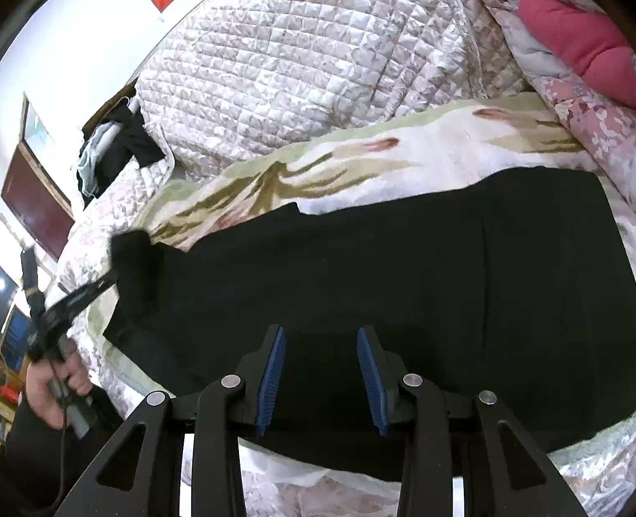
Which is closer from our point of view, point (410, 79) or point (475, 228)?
point (475, 228)

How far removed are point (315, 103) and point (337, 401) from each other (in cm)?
48.3

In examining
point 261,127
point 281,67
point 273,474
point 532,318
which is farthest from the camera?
point 261,127

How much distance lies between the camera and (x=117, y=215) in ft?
1.586

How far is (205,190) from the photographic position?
478 millimetres

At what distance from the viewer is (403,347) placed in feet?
0.414

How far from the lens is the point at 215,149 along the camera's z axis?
1.806 ft

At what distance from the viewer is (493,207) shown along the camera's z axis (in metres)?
0.138

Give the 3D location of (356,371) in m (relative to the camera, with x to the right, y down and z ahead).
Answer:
(0.022, 0.065, 0.134)

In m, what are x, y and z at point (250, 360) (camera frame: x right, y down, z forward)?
(-0.026, 0.039, 0.090)

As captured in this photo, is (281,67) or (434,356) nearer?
(434,356)

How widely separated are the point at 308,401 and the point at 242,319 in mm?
93

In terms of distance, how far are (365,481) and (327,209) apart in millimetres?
258

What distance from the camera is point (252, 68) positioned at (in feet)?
1.399

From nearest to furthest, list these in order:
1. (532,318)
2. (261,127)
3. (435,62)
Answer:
(532,318) → (435,62) → (261,127)

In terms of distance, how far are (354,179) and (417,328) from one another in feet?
0.675

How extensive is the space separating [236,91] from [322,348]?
56.3cm

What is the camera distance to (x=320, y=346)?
154mm

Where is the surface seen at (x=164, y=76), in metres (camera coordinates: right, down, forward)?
(-0.416, -0.500, 0.468)

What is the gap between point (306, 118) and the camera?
1.484ft

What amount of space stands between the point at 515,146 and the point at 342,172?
0.216 meters

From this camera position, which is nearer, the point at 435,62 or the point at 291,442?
the point at 291,442

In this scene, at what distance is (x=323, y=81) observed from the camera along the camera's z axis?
0.396 metres
